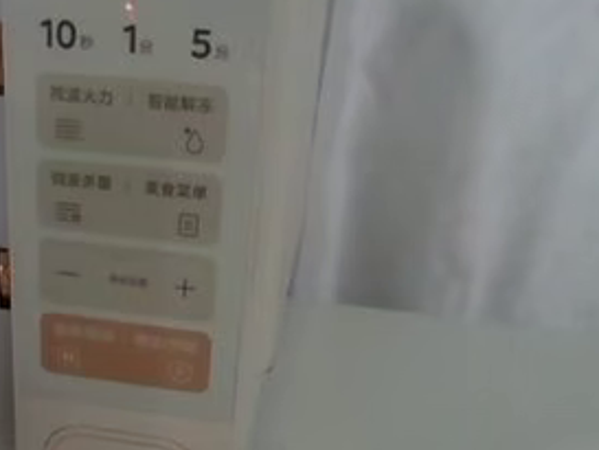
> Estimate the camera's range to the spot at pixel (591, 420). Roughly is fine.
Depth: 46 cm.
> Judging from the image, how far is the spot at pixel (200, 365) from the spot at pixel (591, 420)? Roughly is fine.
I'd say 25 cm.
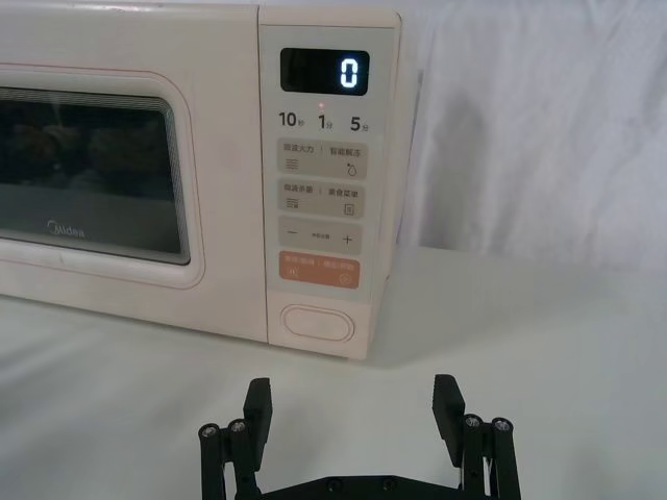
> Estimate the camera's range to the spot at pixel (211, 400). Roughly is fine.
Depth: 30 cm.
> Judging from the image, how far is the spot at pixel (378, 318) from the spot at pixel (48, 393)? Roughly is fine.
I'd say 27 cm.
